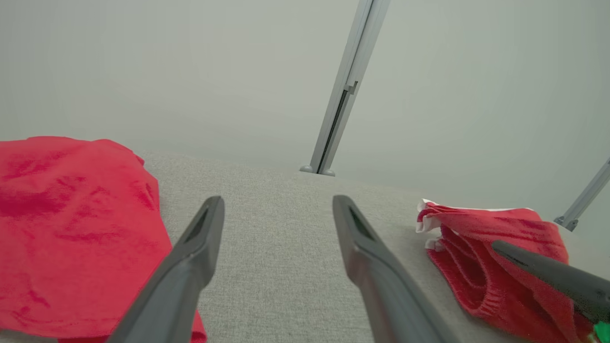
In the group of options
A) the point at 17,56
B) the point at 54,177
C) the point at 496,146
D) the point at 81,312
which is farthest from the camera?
the point at 496,146

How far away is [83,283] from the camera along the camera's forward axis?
0.17 m

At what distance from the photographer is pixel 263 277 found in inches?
9.21

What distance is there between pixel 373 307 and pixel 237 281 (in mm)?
180

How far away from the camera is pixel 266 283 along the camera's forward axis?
22.9cm

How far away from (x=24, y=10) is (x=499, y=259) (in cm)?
93.4

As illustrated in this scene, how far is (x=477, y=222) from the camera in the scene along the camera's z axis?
264 millimetres

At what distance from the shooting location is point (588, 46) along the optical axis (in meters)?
0.78

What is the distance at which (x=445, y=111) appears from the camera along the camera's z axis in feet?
2.66

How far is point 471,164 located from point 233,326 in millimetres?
935

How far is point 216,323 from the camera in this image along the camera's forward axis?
0.19 meters

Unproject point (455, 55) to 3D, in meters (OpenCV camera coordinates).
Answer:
(0.390, -0.301, 0.743)

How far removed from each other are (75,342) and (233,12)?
0.66 meters

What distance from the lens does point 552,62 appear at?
0.79 m

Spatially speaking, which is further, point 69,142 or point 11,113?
point 11,113

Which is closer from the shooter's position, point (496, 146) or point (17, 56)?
point (17, 56)

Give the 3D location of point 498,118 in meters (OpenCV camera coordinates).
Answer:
(0.571, -0.156, 0.846)

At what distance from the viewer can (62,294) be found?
16.3 centimetres

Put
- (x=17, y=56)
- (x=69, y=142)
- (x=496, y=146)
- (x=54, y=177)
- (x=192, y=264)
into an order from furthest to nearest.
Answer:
1. (x=496, y=146)
2. (x=17, y=56)
3. (x=69, y=142)
4. (x=54, y=177)
5. (x=192, y=264)

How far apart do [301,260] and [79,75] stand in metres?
0.71

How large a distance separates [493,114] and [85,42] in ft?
3.56

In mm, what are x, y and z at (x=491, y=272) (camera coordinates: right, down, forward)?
(165, 89, 247)

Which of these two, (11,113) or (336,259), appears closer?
(336,259)
